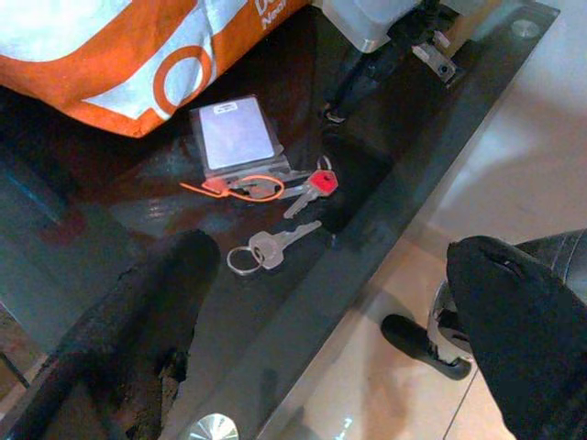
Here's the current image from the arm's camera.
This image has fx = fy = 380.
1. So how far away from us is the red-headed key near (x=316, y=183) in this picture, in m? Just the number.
0.283
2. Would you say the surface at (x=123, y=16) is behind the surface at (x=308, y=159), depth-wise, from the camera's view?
No.
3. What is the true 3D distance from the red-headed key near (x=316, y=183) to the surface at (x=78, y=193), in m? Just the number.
0.187
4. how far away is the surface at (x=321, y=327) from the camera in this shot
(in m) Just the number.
0.247
